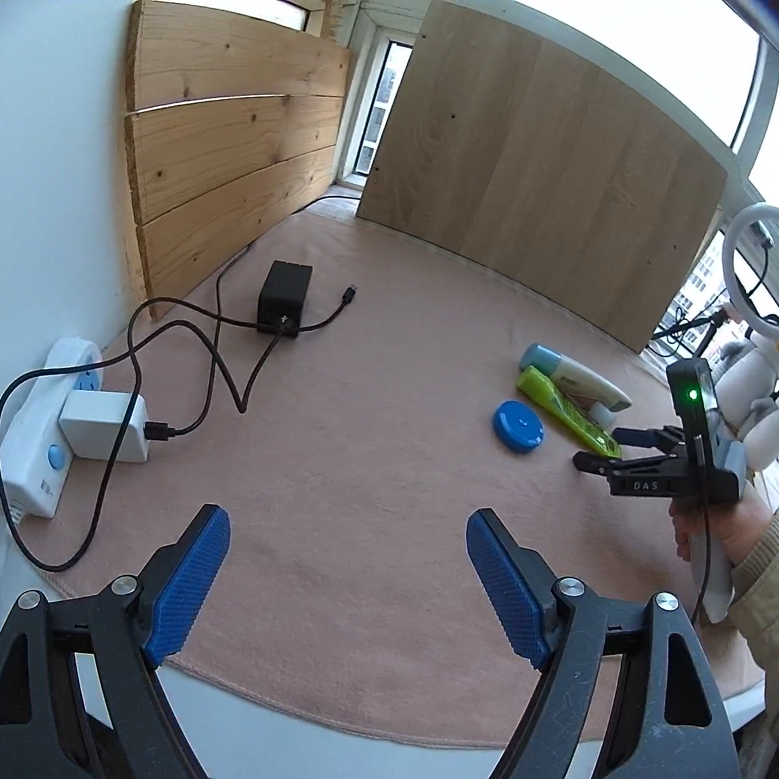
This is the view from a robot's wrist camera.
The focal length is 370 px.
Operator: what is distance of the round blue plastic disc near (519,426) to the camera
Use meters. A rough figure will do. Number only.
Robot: 0.30
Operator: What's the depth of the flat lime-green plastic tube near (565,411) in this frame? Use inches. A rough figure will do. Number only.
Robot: 13
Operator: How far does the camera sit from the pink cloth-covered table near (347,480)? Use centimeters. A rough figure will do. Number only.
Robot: 25
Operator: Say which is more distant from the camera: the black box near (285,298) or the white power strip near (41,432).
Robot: black box
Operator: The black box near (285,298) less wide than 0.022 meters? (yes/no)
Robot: no
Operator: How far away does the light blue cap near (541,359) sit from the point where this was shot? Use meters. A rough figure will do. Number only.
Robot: 0.34
